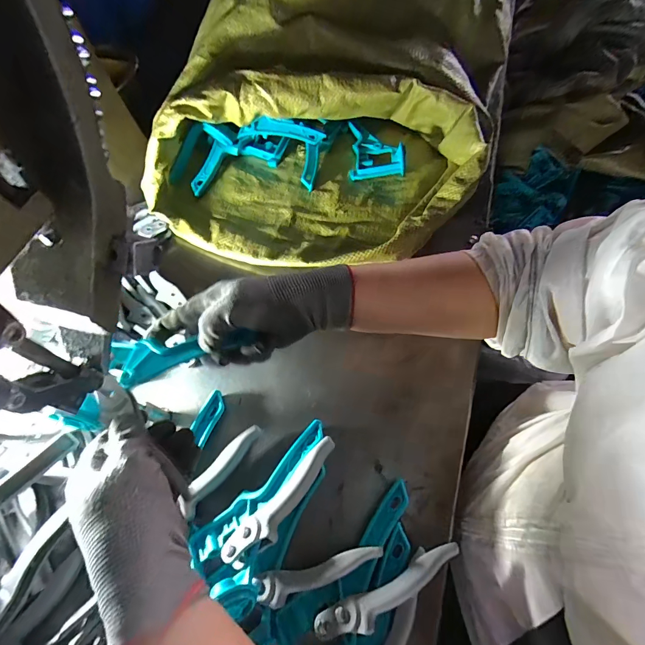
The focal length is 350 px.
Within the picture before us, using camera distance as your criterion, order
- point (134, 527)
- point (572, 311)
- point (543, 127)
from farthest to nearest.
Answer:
point (543, 127)
point (572, 311)
point (134, 527)

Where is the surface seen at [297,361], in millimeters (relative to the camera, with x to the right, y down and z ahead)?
(-28, 45, 396)

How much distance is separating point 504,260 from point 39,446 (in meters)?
0.465

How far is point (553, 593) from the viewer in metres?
0.253

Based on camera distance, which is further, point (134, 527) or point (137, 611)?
point (134, 527)

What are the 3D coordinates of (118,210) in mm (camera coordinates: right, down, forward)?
(-113, -62, 194)

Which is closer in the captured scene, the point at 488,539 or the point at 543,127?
the point at 488,539

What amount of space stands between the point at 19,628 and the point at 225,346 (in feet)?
0.935

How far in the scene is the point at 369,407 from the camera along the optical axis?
381mm

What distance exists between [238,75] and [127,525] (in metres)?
0.478

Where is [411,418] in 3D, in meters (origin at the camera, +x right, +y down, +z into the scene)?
(0.096, 0.103, 0.375)

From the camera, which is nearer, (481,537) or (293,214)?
(481,537)

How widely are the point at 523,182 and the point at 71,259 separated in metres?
0.828

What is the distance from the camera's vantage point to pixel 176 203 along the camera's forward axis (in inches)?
19.66

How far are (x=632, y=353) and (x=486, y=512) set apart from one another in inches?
8.07

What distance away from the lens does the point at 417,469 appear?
35.1cm

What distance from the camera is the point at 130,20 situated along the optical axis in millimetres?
782

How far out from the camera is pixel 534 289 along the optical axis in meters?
0.289

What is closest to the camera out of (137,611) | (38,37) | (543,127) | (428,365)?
(38,37)

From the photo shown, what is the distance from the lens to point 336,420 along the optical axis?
373mm

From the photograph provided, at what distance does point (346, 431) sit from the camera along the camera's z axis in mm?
367

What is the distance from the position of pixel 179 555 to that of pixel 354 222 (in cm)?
41.6

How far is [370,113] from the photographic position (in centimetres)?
51.8
